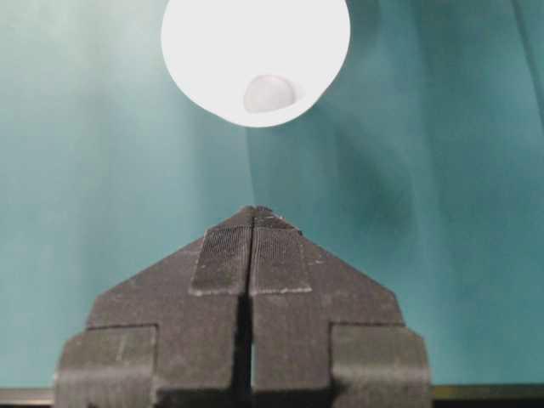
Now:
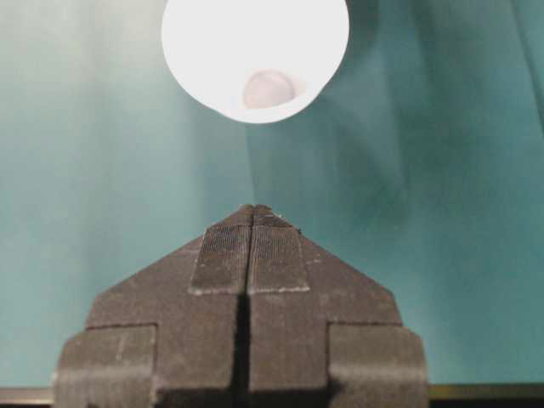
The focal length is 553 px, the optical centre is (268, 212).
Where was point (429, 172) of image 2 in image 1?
[430, 174]
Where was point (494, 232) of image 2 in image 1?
[495, 235]
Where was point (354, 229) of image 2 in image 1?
[355, 232]
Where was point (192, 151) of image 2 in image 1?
[192, 154]
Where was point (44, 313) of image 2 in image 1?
[45, 316]
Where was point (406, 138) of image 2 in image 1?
[407, 140]
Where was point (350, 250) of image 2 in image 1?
[351, 253]
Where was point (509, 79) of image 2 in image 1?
[510, 81]
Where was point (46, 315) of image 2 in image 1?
[46, 318]
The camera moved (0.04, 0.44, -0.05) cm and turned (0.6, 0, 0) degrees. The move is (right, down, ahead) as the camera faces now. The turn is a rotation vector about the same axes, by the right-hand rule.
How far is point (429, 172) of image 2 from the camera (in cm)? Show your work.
Match in image 1: (430, 174)
Lens distortion: small
Corrected for the turn = (430, 174) rotated by (-0.6, 0, 0) degrees = (430, 180)
Shift in y = 180 - 172 = 8 px, too small to triangulate
Estimated depth: about 28.8 cm
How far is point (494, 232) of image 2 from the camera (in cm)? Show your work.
Match in image 1: (495, 235)
Lens distortion: small
Corrected for the turn = (495, 235) rotated by (-0.6, 0, 0) degrees = (495, 241)
Shift in y = 241 - 232 = 9 px, too small to triangulate
Estimated depth: about 28.1 cm
